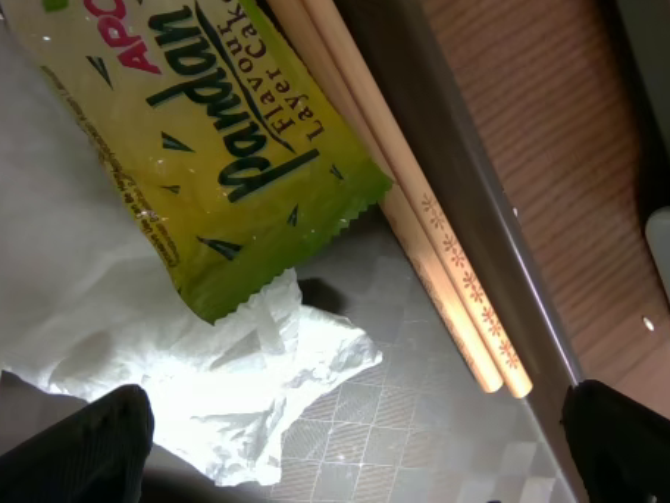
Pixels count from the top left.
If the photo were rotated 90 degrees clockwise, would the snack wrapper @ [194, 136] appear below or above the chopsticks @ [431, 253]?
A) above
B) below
A

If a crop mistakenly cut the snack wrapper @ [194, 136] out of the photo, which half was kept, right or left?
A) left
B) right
B

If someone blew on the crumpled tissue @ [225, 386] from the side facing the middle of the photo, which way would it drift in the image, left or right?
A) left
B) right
A

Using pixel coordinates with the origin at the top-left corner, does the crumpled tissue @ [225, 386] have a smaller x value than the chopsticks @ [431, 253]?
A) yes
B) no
A

